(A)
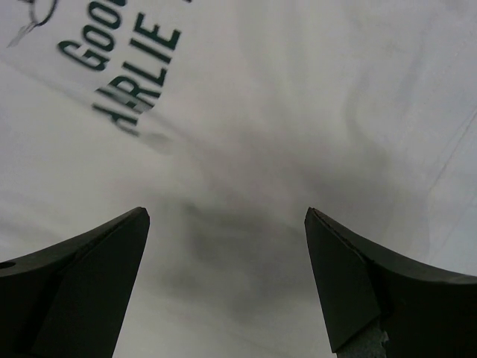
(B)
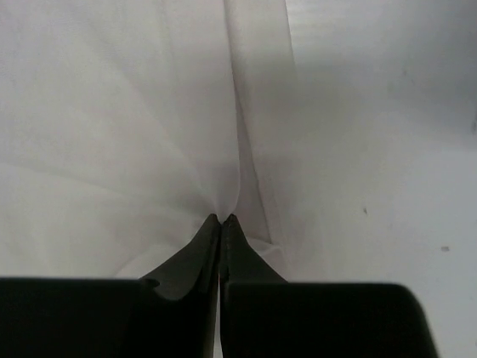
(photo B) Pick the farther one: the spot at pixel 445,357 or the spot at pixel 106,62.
The spot at pixel 445,357.
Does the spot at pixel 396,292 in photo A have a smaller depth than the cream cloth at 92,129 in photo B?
Yep.
